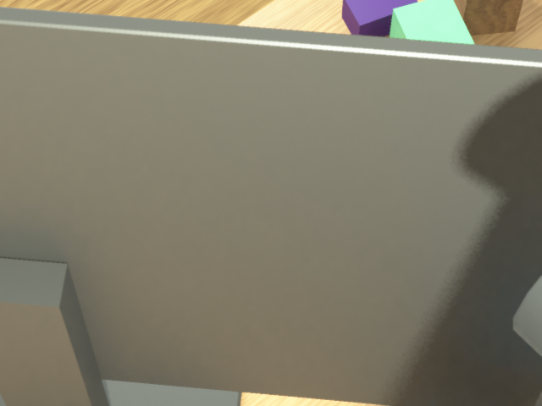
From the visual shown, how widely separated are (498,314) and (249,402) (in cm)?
29.8

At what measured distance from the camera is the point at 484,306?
72.3cm

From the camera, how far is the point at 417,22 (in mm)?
1070

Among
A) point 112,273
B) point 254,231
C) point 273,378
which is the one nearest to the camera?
point 254,231

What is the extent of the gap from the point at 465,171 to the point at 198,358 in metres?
0.278

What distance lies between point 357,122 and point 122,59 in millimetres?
101

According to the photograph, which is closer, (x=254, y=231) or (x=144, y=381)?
(x=254, y=231)

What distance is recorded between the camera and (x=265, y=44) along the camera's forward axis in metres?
0.533

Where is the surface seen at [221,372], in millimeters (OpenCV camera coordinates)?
(-30, 104, 842)

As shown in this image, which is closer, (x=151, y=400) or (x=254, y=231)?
(x=254, y=231)

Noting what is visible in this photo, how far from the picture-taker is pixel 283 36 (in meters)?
0.533

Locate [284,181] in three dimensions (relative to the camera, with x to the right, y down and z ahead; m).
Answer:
(0.006, -0.010, 0.626)

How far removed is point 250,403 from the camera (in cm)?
98.1

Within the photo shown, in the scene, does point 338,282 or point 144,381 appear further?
point 144,381

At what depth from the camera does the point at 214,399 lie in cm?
97.2

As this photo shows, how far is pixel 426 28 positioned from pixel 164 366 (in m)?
0.374

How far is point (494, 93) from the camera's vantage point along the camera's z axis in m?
0.547

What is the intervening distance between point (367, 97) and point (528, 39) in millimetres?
604

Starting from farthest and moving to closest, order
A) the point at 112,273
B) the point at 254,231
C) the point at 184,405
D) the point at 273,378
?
the point at 184,405
the point at 273,378
the point at 112,273
the point at 254,231

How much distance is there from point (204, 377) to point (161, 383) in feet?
0.108

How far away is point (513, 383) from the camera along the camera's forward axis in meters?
0.813

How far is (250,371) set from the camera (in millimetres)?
837

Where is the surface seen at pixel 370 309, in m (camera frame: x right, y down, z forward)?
(0.053, 0.057, 0.739)
